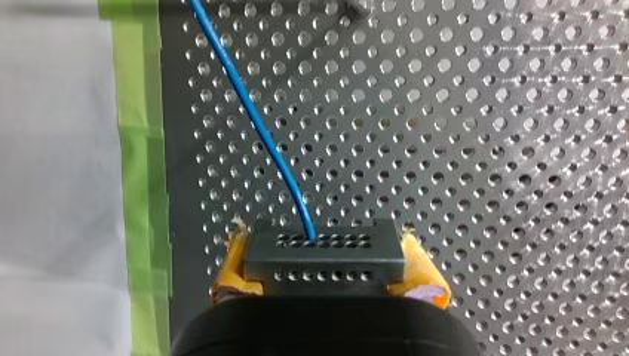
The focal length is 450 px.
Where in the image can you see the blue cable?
(254, 119)

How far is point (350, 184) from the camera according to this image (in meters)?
0.35

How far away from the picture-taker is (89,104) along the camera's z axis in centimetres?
37.8

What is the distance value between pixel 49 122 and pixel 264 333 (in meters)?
0.40

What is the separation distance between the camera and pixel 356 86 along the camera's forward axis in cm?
32.9

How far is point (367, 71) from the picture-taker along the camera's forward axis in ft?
1.07

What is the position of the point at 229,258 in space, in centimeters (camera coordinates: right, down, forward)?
(-2.4, 1.9, 12.3)

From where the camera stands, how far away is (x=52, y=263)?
438 millimetres

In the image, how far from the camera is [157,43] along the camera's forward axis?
34.9 centimetres

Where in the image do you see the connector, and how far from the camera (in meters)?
[324,248], 0.117 meters

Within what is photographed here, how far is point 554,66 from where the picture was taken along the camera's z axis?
11.87 inches

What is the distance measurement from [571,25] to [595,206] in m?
0.13

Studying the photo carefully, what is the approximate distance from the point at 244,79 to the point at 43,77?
7.11 inches

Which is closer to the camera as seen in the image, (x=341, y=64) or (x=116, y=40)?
(x=341, y=64)

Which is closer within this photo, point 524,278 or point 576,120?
point 576,120

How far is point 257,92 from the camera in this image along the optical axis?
0.35m

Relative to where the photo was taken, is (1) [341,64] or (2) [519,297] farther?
(2) [519,297]

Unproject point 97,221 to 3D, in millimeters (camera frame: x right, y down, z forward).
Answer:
(-200, 29, 409)

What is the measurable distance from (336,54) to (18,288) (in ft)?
1.31
